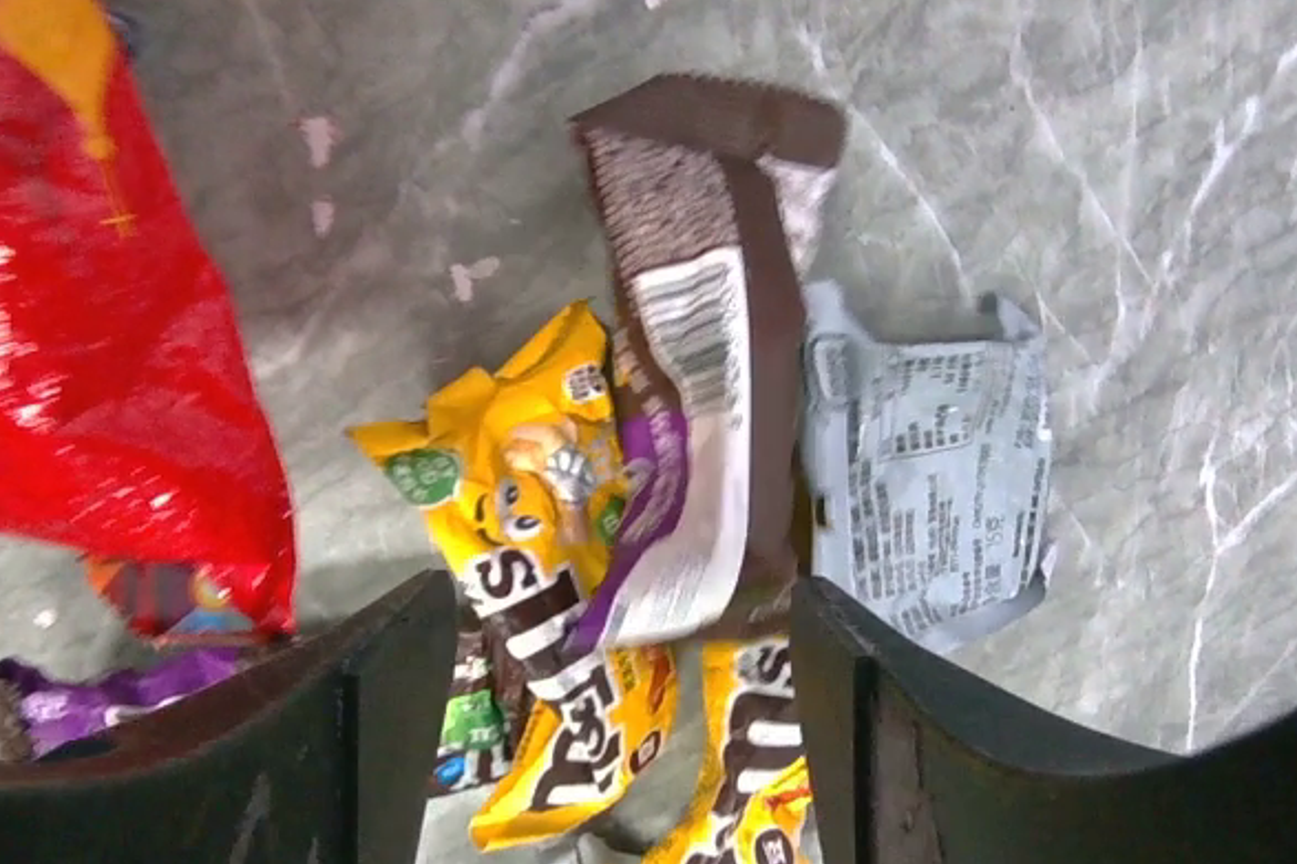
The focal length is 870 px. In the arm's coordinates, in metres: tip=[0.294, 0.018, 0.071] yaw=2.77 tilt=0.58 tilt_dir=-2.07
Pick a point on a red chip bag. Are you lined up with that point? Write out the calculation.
Red chip bag: at (67, 336)
Where the gripper would land: (629, 518)
Offset right in the image ≈ -0.075 m
Offset up in the image ≈ 0.046 m
Image right, in the arm's axes = (cos(yaw), sin(yaw)) = (cos(2.77), sin(2.77)) = (-0.932, 0.363)
Image up, in the arm's axes = (-sin(yaw), cos(yaw)) = (-0.363, -0.932)
Move = offset right × image right + offset up × image up = -0.075 × (-0.932, 0.363) + 0.046 × (-0.363, -0.932) = (0.053, -0.070) m
Target = tip + move = (0.294, 0.018) + (0.053, -0.070) = (0.347, -0.052) m
Length of the move = √(0.053² + (-0.070)²) = 0.088 m
Lined up (within 0.02 m)? 0.088 ≥ 0.02, so no
